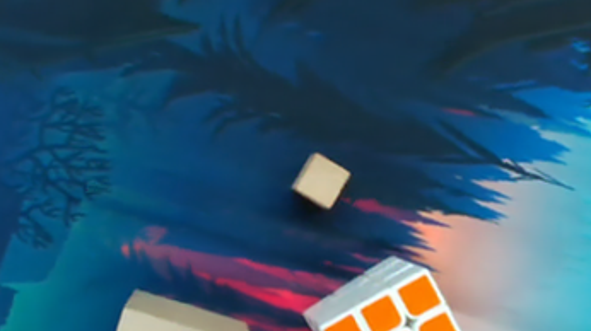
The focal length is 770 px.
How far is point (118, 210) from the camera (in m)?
0.386
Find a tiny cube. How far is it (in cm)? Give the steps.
Location: (323, 178)
Edges: (301, 169), (341, 192)
Size in pixels = sqrt((341 - 301)^2 + (192 - 169)^2) = 46 px
True size: about 2.2 cm
Distance from the camera = focal length * true size / size in pixels = 770 * 2.2 / 46 = 36.8 cm
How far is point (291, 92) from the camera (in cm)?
39.0
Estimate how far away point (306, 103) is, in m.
0.390
